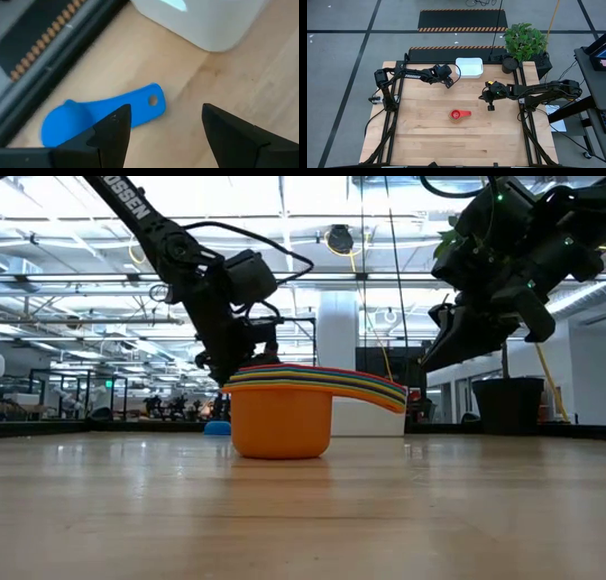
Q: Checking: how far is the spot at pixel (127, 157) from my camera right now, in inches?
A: I'd estimate 6.1 inches.
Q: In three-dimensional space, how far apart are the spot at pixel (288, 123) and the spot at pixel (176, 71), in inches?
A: About 3.8 inches apart.
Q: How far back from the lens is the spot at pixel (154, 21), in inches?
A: Maybe 7.2 inches.
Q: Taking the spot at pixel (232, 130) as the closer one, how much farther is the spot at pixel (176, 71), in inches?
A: Roughly 3.6 inches.
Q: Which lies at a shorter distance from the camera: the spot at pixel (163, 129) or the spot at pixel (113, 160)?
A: That would be the spot at pixel (113, 160).
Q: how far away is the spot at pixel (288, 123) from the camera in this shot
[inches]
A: 5.1 inches from the camera.
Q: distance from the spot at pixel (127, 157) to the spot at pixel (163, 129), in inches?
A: I'd say 1.6 inches.
